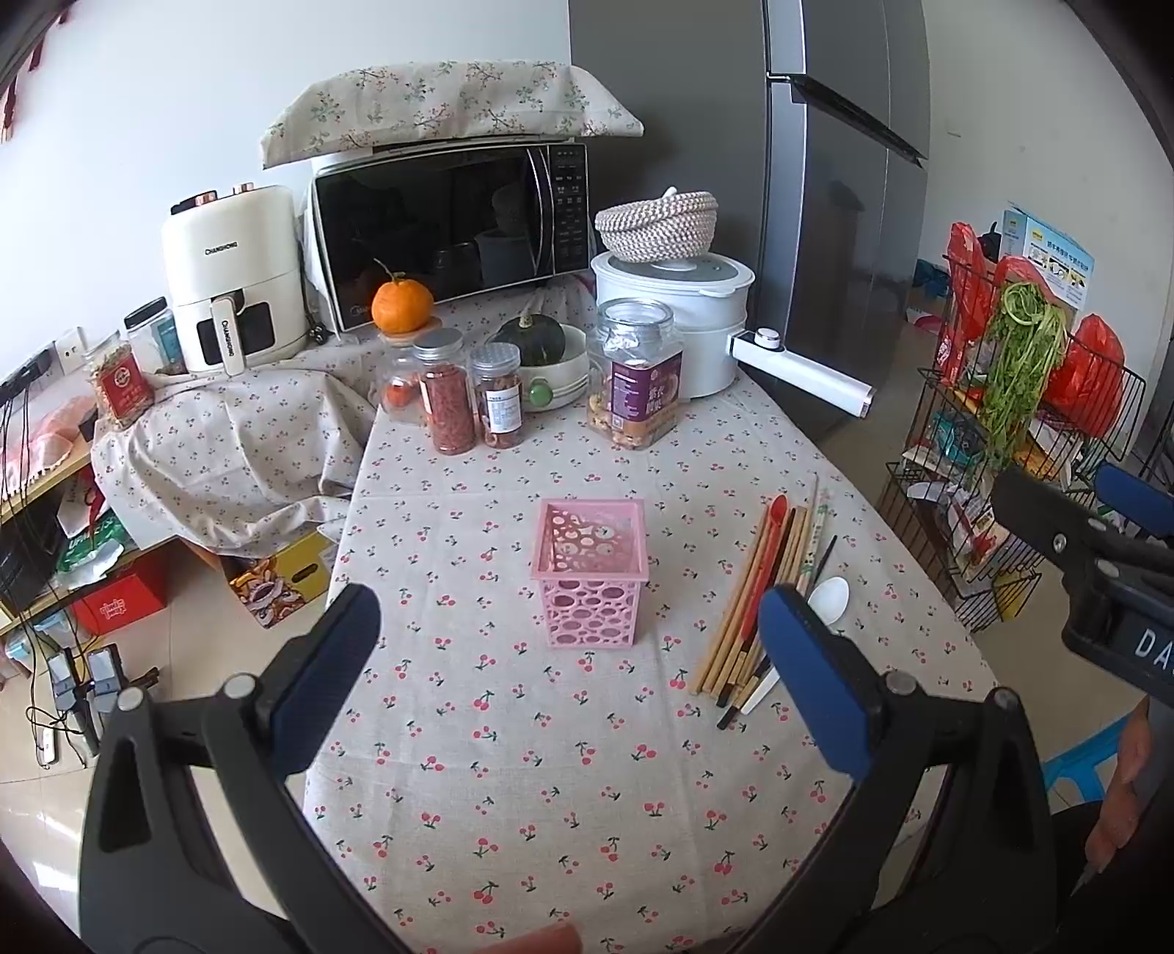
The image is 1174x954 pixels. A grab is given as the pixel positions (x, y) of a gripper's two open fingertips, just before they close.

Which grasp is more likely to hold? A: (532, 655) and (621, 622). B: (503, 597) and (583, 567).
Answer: B

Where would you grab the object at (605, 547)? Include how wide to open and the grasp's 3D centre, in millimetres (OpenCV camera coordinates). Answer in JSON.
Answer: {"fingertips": [[528, 599], [653, 578]], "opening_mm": 90, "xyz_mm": [17, 89, 306]}

